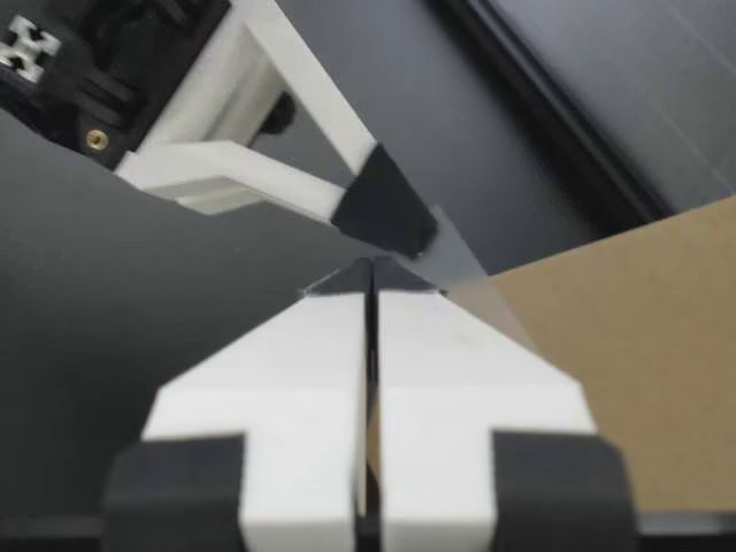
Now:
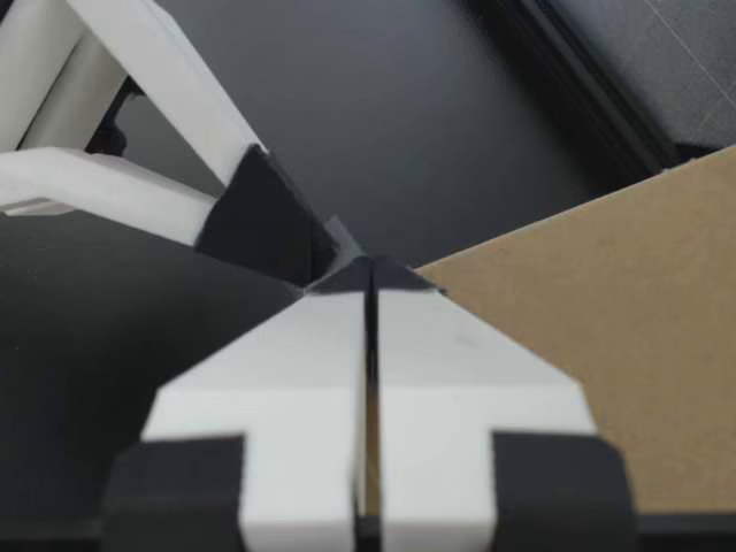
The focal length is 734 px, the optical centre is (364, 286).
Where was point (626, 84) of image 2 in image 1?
[639, 178]
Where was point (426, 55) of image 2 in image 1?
[472, 151]
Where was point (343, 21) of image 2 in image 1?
[405, 123]
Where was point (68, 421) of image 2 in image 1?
hidden
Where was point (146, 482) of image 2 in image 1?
on the gripper
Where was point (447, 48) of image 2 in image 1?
[490, 146]
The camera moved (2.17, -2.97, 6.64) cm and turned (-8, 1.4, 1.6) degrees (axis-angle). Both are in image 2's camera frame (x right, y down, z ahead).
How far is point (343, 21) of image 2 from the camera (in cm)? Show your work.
Match in image 1: (405, 123)
Lens distortion: small
Without the rotation = (405, 123) rotated by (8, -1.4, -1.6) degrees = (382, 11)
Shift in x = 382 - 343 = 39 px
Pixels from centre = 382 - 364 = 18 px
Depth = (focal length × move right - pixels from centre × move ahead) / shift = (734 × 2.17 - 18 × 6.64) / 39 = (1592.78 - 119.52) / 39 = 1473.26 / 39 = 37.8 cm
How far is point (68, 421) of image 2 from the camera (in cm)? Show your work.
Match in image 1: hidden, so can't triangulate
Depth by eye ≈ 26.8 cm
